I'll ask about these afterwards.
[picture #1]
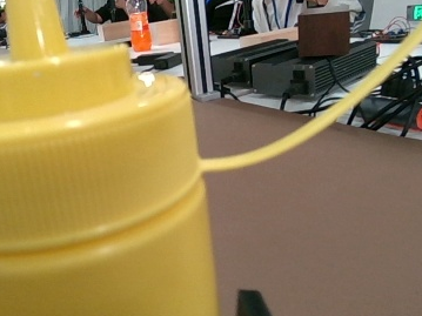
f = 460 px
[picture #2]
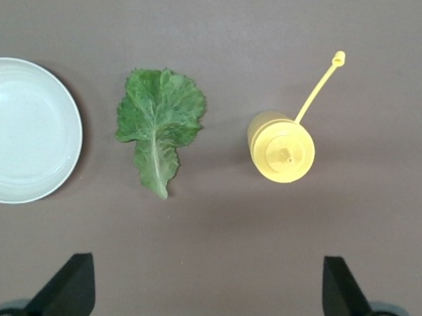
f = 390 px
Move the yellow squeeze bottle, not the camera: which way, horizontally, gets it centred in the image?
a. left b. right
a. left

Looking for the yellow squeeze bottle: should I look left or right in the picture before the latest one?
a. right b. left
b. left

